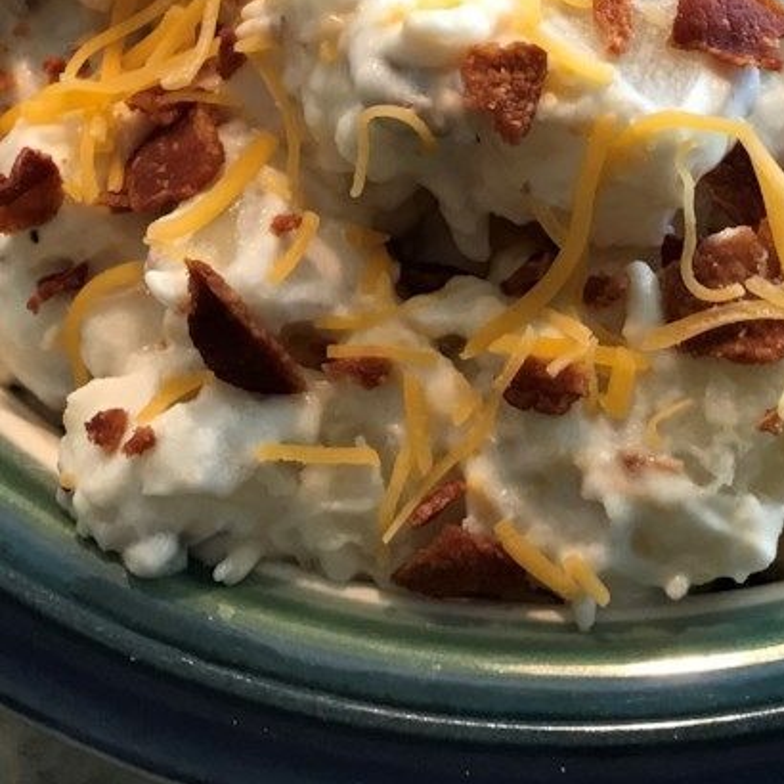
What's the real length of the bacon bit at (465, 570), longest dimension? Roughly is fine.
roughly 2 cm
What's the minimum gripper opening that fits around the bacon bit at (465, 570)? Roughly is fine.
roughly 1 cm
